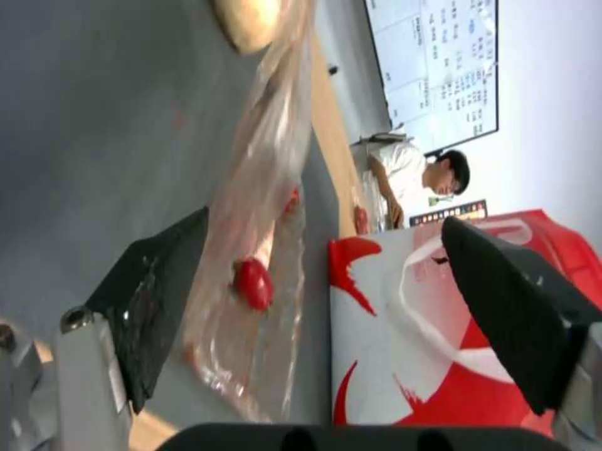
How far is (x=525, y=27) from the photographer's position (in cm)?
238.6

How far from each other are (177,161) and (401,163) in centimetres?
217.7

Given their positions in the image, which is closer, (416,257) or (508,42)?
(416,257)

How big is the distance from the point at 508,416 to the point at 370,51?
10.084 ft

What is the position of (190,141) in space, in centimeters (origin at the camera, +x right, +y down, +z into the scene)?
(-7.6, -4.5, 21.2)

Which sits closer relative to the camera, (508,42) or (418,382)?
(418,382)

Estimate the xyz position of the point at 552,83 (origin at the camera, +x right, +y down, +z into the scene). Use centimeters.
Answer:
(214.8, -92.0, 257.7)

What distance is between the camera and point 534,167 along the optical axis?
3048 millimetres

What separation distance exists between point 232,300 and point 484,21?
3020 mm

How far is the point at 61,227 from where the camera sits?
126 mm

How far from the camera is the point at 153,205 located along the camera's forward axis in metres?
0.173

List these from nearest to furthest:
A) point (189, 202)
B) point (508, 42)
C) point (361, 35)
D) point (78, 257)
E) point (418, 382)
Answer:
point (78, 257) < point (189, 202) < point (418, 382) < point (508, 42) < point (361, 35)

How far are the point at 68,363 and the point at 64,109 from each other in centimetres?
10.8

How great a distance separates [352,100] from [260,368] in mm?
3277

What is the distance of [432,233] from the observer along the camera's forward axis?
1.258 ft

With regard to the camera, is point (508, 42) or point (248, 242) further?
point (508, 42)

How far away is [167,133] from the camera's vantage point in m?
0.192

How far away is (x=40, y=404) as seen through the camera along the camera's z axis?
6.7cm

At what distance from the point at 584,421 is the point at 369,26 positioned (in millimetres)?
2996

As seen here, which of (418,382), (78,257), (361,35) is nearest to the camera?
(78,257)

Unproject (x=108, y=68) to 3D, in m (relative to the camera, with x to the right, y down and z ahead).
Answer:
(-0.100, -0.062, 0.158)

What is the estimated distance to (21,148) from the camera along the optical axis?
117 mm

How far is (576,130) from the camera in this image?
9.075 ft
